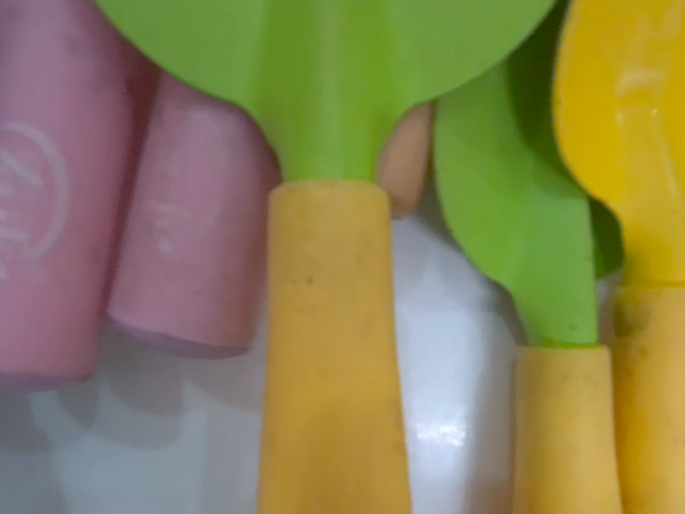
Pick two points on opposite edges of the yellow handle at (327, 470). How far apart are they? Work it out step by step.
Actual size ≈ 1.9 cm
Edges: (259, 470), (407, 470)
Size in pixels = 407 − 259 = 148 px
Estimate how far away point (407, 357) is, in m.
0.113
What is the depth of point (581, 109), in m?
0.088
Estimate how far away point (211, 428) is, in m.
0.113
